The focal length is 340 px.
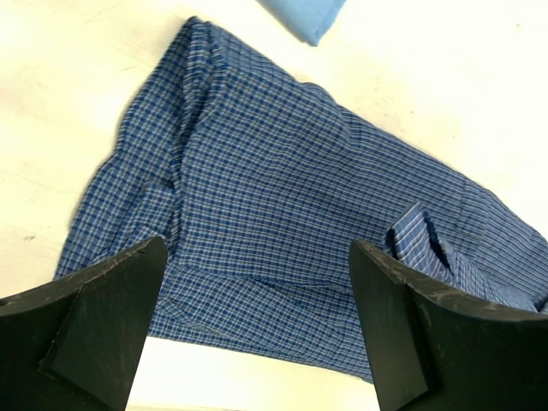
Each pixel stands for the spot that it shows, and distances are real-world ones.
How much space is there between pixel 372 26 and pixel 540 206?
38.5cm

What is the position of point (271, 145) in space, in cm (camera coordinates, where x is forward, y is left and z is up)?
(27.6, -0.3, 5.2)

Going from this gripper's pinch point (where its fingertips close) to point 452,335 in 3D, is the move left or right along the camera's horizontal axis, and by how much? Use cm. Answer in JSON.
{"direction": "right", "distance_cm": 4.2}

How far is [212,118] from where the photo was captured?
0.246m

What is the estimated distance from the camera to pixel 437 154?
0.377 m

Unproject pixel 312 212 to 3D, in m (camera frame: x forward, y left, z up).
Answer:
(0.321, -0.042, -0.004)

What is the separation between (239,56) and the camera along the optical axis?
0.240 m

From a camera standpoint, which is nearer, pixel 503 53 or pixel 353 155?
pixel 353 155

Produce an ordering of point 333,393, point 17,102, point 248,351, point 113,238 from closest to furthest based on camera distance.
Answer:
point 17,102 < point 113,238 < point 248,351 < point 333,393

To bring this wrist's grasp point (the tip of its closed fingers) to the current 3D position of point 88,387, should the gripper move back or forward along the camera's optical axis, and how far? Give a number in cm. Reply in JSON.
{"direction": "back", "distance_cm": 6.1}

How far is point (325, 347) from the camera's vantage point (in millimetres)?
355

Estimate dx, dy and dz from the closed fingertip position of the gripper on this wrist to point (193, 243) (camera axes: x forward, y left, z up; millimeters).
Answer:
(122, 55, -11)

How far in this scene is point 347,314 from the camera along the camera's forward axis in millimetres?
363

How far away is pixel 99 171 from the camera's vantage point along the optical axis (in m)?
0.252

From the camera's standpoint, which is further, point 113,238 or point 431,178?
point 431,178

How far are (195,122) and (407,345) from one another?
0.215 metres

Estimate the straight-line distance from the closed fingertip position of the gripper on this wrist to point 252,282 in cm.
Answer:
17.5

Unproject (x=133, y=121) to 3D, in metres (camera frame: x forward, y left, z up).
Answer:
(0.248, 0.100, 0.065)

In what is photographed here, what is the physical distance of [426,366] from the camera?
2.98 inches

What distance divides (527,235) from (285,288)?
1.227 feet

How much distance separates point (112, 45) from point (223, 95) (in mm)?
85

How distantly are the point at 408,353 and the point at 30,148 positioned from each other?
26.2cm

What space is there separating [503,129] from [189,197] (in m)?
0.385

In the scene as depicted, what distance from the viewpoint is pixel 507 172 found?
0.431m

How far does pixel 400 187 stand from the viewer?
1.168 feet

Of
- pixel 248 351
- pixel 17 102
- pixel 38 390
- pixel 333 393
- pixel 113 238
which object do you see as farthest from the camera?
pixel 333 393

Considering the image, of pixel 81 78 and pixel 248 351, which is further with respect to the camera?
pixel 248 351
